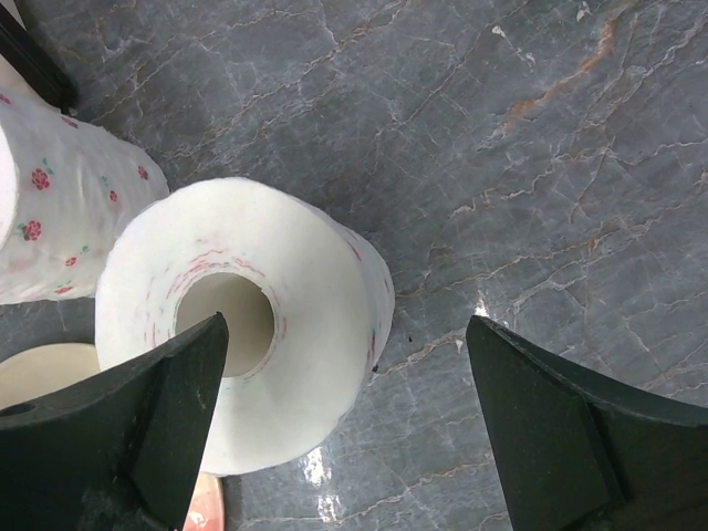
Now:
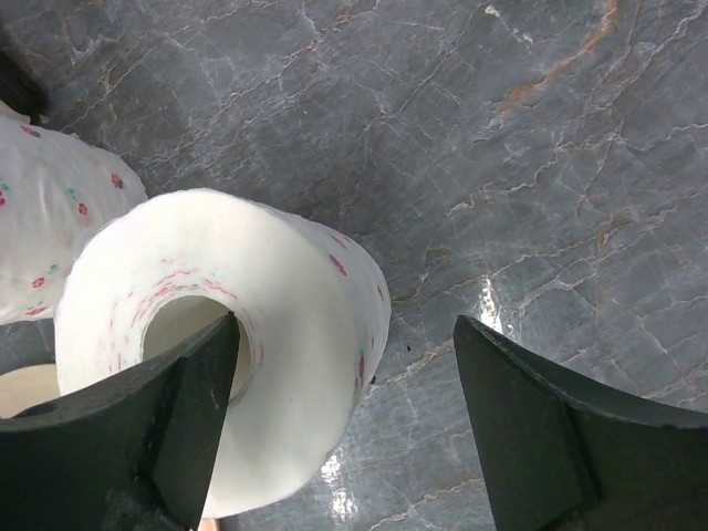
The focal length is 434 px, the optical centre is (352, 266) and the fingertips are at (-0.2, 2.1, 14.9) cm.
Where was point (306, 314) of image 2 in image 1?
[326, 293]
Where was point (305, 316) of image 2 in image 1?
[326, 295]
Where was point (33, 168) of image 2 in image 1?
[73, 156]
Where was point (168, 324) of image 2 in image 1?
[200, 298]
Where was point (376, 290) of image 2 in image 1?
[383, 282]
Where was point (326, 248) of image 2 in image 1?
[344, 236]
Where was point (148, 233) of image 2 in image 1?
[187, 215]
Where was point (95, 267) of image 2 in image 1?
[135, 244]
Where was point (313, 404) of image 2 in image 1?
[331, 373]
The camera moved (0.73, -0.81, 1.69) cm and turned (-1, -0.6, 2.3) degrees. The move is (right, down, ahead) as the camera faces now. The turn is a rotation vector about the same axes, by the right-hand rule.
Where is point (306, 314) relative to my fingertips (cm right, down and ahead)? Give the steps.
In image 1: (326, 293)
Lens distortion: small
With the camera's turn undone = (326, 293) rotated by (1, 0.6, -2.3) degrees = (332, 286)
Disparity in y = 286 - 314 = -28 px
Pixels from centre = 286 - 266 = 20 px
Depth = (focal length * move down - pixels from centre * move ahead) / disparity = (434 * (-0.81) - 20 * 1.69) / (-28) = (-351.54 - 33.8) / (-28) = -385.34 / (-28) = 13.8 cm
Right of the camera = (x - centre x) * depth / focal length = (306 - 352) * 13.8 / 434 = -1.5 cm
Down from the camera = (y - centre y) * depth / focal length = (314 - 266) * 13.8 / 434 = 1.5 cm
Offset = (right, down, depth) - fingertips = (-1.5, 1.5, 13.8) - (-0.2, 2.1, 14.9) = (-1.3, -0.6, -1.1) cm
Between the fingers? maybe
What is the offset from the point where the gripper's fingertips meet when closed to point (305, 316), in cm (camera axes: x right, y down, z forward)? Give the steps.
In image 1: (326, 295)
Lens distortion: small
With the camera's turn undone = (326, 295) rotated by (1, 0.6, -2.3) degrees = (332, 288)
Disparity in y = 288 - 316 = -28 px
Pixels from centre = 288 - 266 = 22 px
Depth = (focal length * move down - pixels from centre * move ahead) / disparity = (434 * (-0.81) - 22 * 1.69) / (-28) = (-351.54 - 37.18) / (-28) = -388.72 / (-28) = 13.9 cm
Right of the camera = (x - centre x) * depth / focal length = (305 - 352) * 13.9 / 434 = -1.5 cm
Down from the camera = (y - centre y) * depth / focal length = (316 - 266) * 13.9 / 434 = 1.6 cm
Offset = (right, down, depth) - fingertips = (-1.5, 1.6, 13.9) - (-0.2, 2.1, 14.9) = (-1.3, -0.5, -1.0) cm
Between the fingers? maybe
